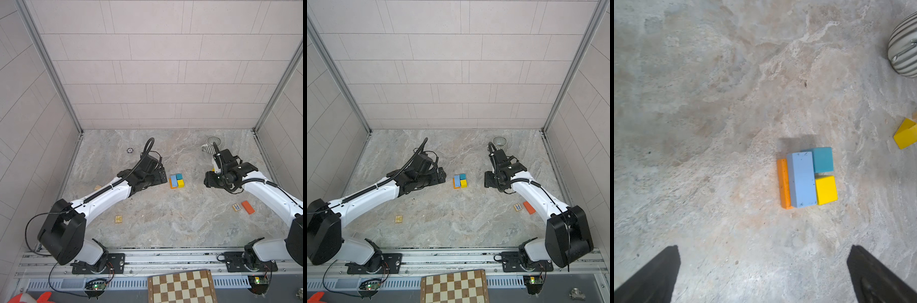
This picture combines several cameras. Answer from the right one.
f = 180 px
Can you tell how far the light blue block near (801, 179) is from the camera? 8.5 inches
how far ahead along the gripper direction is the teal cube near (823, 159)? 5.5 inches
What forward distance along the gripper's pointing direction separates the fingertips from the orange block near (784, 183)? 4.8 inches
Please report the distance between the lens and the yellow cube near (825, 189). 9.0 inches
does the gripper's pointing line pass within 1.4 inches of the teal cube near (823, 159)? no
